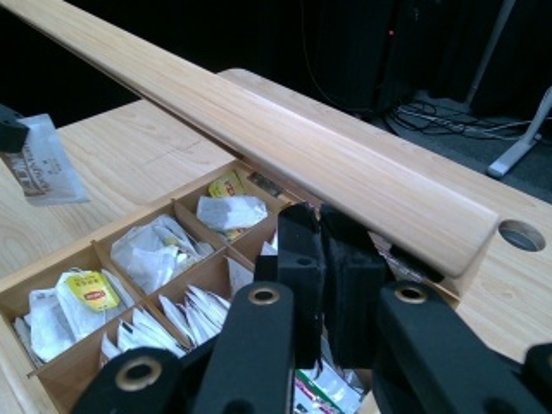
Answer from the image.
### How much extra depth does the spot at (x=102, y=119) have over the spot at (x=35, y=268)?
Along the depth axis, the spot at (x=102, y=119) lies beyond the spot at (x=35, y=268) by 11.5 inches.

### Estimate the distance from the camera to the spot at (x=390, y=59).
The image puts the spot at (x=390, y=59) at a depth of 66.5 inches.

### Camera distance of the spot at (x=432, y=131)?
The spot at (x=432, y=131) lies at roughly 74.6 inches from the camera.

